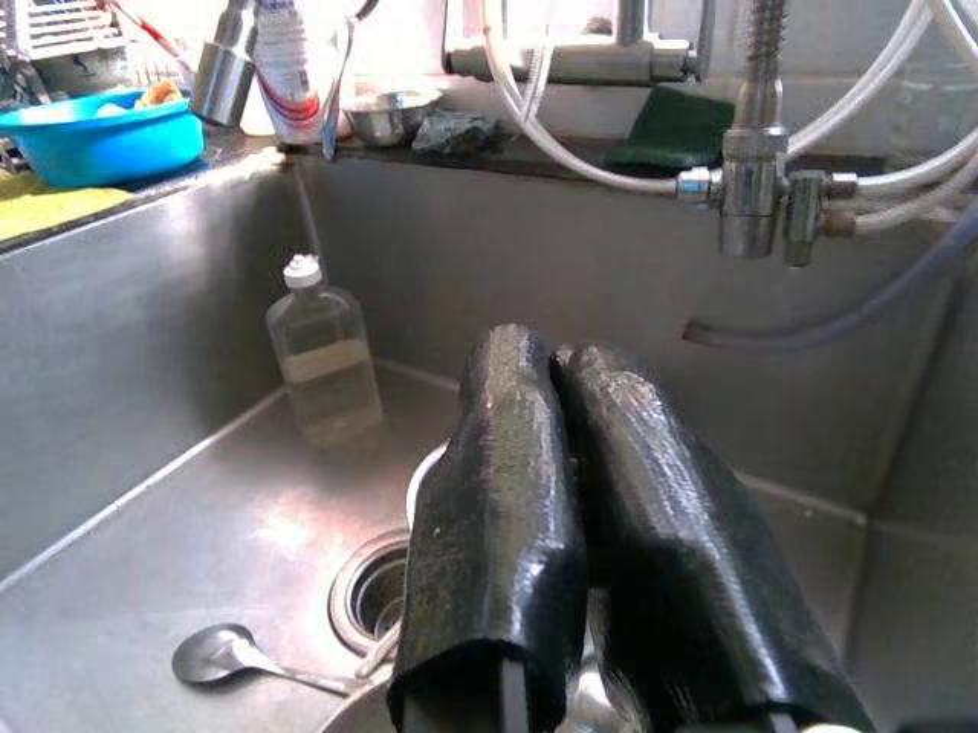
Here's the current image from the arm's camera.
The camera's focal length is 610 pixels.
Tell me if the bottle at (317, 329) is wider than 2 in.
yes
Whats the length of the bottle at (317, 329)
Looks like 17.5 cm.
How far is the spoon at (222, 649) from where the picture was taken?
Estimated at 39.0 cm.
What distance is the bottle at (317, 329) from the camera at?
Somewhere near 49.9 cm.
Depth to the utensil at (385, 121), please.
Estimated at 49.9 cm.
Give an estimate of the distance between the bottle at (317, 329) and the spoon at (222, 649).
About 24.1 cm apart.
